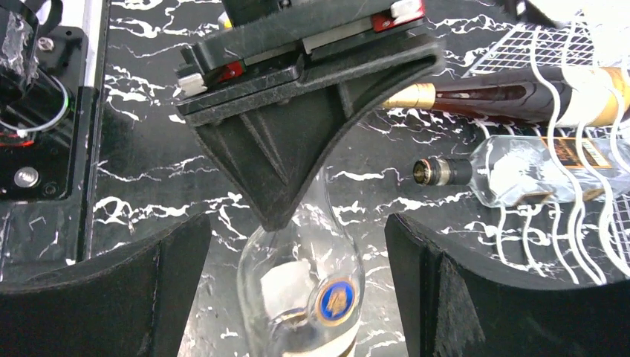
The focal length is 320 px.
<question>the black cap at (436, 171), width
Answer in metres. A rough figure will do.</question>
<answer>Around 0.03 m, I'd say.</answer>
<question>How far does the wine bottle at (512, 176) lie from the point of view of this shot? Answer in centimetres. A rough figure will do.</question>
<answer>35 cm from the camera.</answer>
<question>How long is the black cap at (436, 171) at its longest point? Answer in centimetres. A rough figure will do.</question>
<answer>About 6 cm.</answer>
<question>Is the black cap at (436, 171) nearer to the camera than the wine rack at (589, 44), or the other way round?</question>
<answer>I'd say the black cap.</answer>
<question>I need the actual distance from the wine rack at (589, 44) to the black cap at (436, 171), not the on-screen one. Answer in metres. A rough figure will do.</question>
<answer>Estimated: 0.39 m.</answer>
